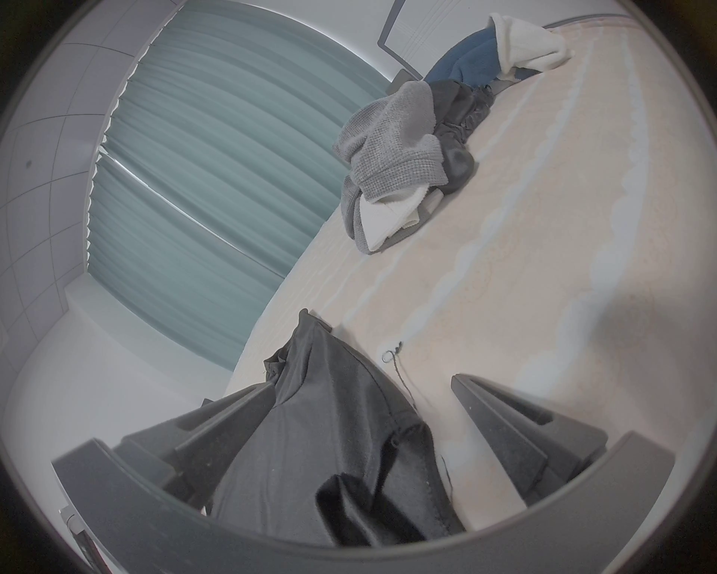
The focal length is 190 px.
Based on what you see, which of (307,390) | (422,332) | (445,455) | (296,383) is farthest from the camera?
(296,383)

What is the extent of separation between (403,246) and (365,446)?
17.2 cm

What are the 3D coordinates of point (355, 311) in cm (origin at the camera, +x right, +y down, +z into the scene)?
(-0.2, 2.5, 20.0)

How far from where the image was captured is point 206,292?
1545 mm

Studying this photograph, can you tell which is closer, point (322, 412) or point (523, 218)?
point (523, 218)

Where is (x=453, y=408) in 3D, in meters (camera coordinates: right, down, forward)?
(0.044, 0.056, 0.075)

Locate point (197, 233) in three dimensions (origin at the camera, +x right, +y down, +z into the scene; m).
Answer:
(-1.320, -0.441, 1.275)

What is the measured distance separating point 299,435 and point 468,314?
6.71 inches

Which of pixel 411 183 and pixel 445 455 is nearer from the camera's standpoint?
pixel 445 455

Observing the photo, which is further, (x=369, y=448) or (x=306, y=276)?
(x=306, y=276)

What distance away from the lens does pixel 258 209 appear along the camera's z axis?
1286mm

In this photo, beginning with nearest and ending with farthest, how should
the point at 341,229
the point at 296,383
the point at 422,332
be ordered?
1. the point at 422,332
2. the point at 296,383
3. the point at 341,229

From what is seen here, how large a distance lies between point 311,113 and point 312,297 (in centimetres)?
137.4

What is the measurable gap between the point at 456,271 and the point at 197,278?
2045mm

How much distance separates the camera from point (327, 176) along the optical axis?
4.099 ft

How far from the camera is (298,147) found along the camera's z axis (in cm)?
111.8

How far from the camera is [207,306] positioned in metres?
1.620

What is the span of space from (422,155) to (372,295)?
5.34 inches

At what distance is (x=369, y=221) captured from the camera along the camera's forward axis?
21.6 centimetres

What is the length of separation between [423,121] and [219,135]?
5.143 ft

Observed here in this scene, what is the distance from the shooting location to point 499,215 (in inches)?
4.27

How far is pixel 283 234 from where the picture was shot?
1406 mm

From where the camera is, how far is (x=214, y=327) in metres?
1.759
